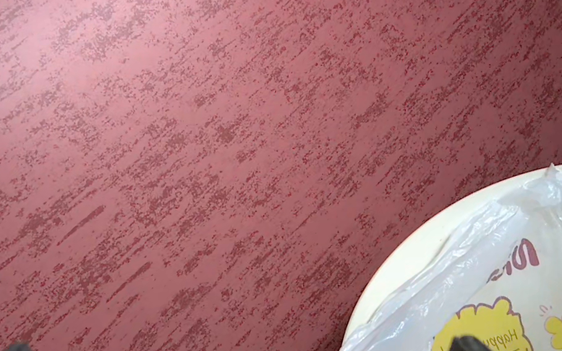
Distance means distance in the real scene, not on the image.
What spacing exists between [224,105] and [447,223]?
0.288 meters

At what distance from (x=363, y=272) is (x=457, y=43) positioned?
0.356 metres

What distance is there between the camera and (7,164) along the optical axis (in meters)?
0.440

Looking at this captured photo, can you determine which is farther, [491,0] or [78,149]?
[491,0]

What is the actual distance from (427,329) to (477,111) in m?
0.459

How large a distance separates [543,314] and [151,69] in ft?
1.461

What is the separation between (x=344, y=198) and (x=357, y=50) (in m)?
0.196

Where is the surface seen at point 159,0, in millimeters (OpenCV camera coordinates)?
(-150, -201, 480)

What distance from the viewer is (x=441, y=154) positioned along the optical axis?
660mm

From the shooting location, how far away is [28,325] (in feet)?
1.544

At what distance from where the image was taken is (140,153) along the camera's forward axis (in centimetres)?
49.1

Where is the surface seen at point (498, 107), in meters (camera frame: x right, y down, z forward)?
(0.344, -0.105, 0.694)

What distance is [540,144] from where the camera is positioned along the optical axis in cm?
73.1

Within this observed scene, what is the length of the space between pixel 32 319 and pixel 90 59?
0.286 m

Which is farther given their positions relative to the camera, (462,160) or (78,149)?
(462,160)

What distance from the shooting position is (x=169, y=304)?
52.7cm

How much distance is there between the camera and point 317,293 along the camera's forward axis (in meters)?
0.604

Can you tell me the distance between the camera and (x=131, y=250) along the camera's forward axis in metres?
0.502

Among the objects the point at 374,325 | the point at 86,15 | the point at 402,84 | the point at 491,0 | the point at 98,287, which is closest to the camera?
the point at 374,325

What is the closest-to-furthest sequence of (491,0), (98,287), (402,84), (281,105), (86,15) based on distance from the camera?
(86,15) < (98,287) < (281,105) < (402,84) < (491,0)

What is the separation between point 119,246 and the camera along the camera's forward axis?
0.496m

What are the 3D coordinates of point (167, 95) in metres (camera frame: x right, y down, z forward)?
(-0.140, -0.093, 0.496)

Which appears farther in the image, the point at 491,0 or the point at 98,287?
the point at 491,0
